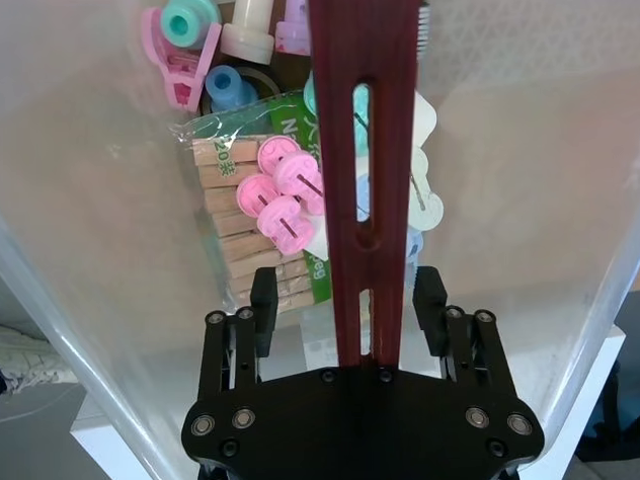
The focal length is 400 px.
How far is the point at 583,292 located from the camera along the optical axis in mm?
359

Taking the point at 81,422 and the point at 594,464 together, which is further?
the point at 594,464

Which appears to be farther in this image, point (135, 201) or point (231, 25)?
point (135, 201)

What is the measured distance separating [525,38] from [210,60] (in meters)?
0.178

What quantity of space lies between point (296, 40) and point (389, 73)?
0.144 meters

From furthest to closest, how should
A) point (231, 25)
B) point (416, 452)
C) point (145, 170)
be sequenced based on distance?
point (145, 170) → point (231, 25) → point (416, 452)

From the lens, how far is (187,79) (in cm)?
20.3

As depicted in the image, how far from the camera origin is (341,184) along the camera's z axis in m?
0.092

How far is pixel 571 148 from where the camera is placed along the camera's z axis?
272mm

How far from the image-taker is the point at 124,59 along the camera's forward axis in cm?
20.3

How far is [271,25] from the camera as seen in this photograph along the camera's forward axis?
0.677ft

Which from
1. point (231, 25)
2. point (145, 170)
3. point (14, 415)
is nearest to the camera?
point (231, 25)

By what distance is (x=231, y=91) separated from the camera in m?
0.202

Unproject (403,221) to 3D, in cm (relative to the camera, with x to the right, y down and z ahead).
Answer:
(2.1, -0.5, 9.9)

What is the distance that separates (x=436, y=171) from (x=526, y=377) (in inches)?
10.42

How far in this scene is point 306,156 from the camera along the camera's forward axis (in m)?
0.209

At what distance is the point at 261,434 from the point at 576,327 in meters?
0.375

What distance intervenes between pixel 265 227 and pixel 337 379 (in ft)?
0.353

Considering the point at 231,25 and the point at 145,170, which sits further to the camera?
the point at 145,170

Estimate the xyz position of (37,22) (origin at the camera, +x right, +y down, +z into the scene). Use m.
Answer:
(-0.134, -0.103, 0.187)

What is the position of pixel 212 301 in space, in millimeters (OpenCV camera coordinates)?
(-84, 48, 310)

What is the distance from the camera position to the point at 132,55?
0.202 meters

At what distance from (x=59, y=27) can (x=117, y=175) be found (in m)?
0.082
